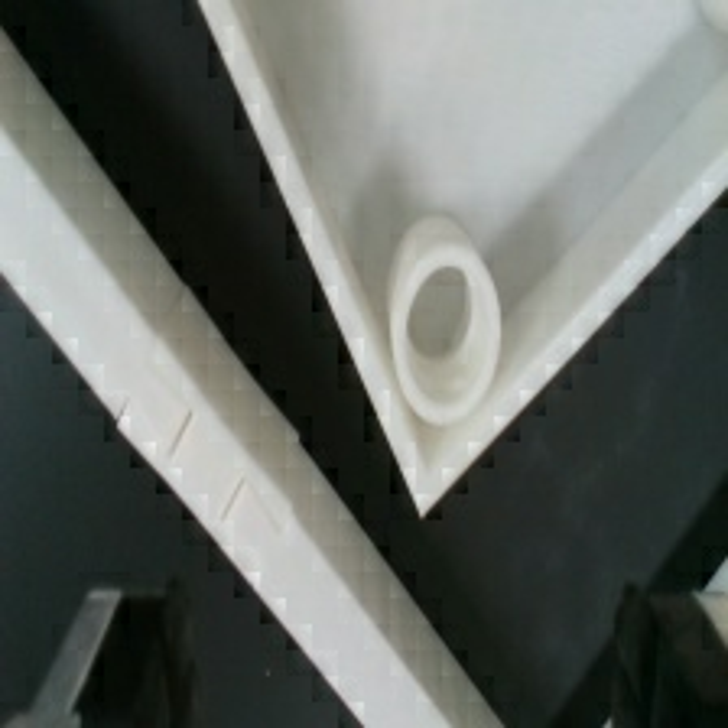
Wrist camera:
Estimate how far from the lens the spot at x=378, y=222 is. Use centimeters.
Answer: around 17.5 centimeters
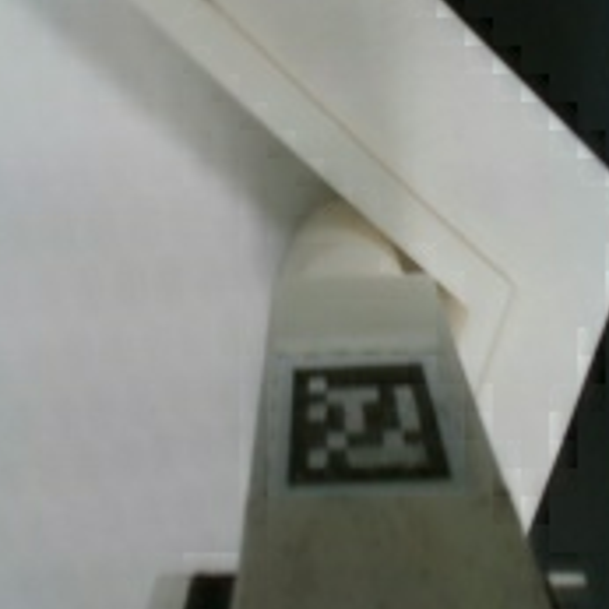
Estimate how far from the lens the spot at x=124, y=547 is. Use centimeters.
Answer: around 15.3 centimeters
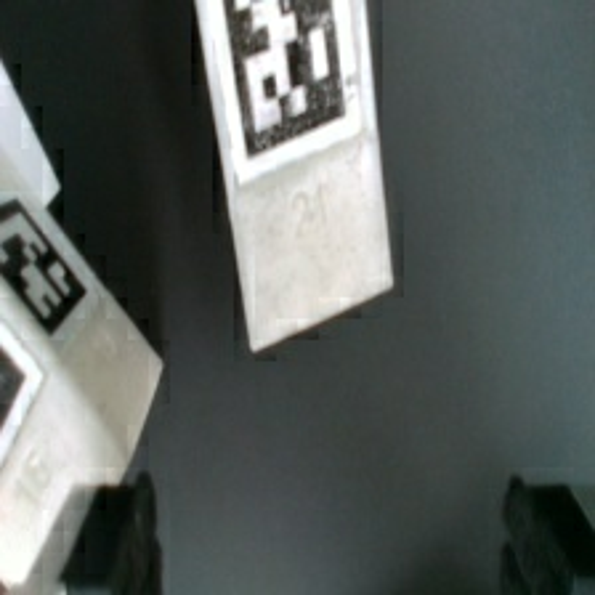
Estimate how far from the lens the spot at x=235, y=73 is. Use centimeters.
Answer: around 7.6 centimeters
